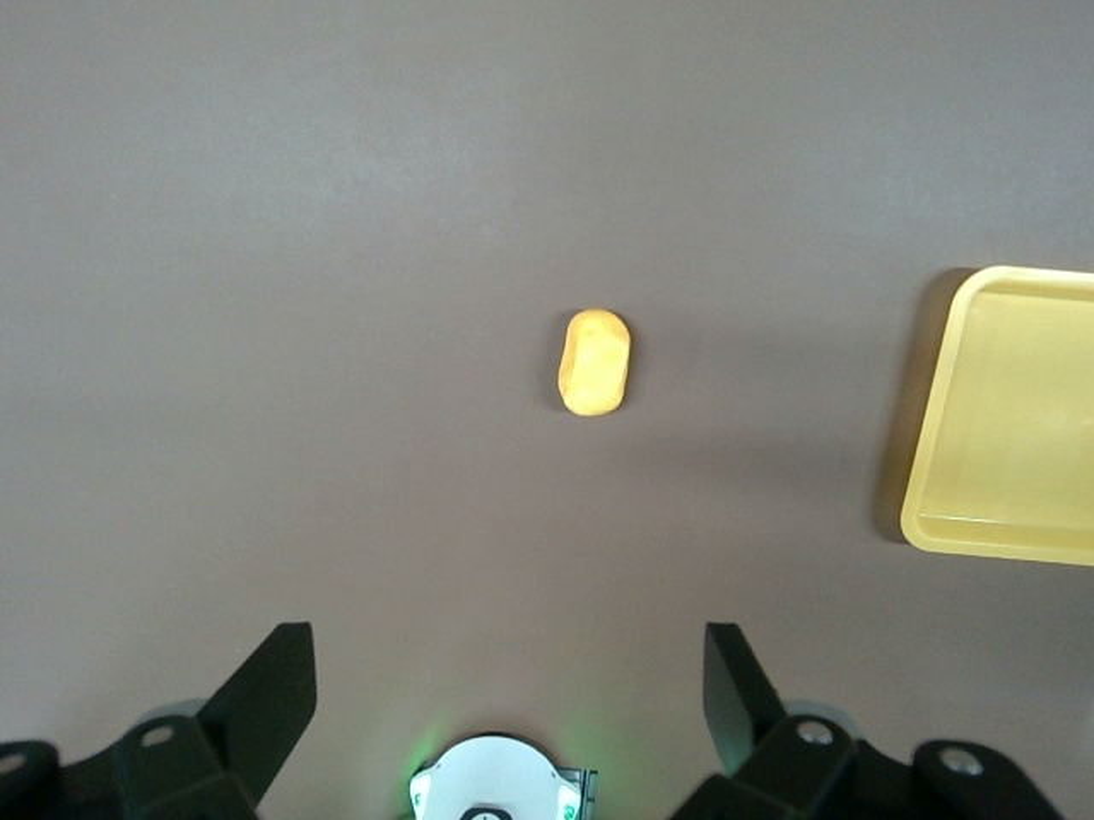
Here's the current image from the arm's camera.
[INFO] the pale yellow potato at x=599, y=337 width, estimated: 5.5 cm
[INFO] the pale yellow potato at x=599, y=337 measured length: 9.3 cm
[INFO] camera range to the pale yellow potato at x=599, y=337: 54.9 cm
